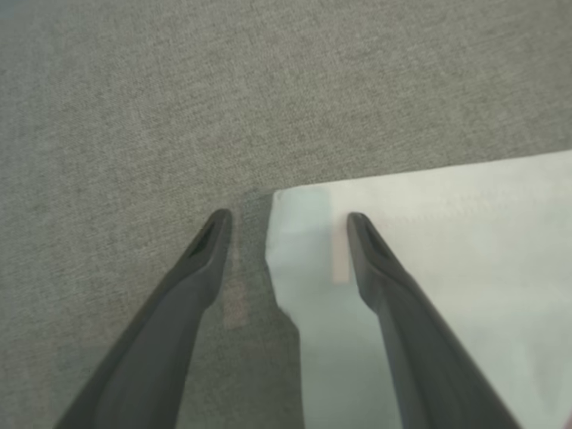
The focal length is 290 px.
Q1. the surface at (316,342) further than 4.5 centimeters from cam
(Y/N)
A1. Y

Q2. Is it the surface at (538,151) or the surface at (404,285) that's closer to the camera?
A2. surface at (404,285)

Q3. Find the distance between the white sleeve @ (466,238) and the camera. Give it in cm. Leave out the unit.
A3. 10

Q4. What's the camera's distance to the surface at (538,122) (cm)? Leave out the unit.
A4. 11

Q5. What distance is the surface at (152,32) from the camera at (cm)? Leave out the unit.
A5. 12

Q6. More than 6 centimeters between the camera and the surface at (390,88)? (Y/N)
A6. Y

Q7. Please tell me the depth of the surface at (360,159) as seen from the camera. Give it in cm. Leave out the unit.
A7. 11

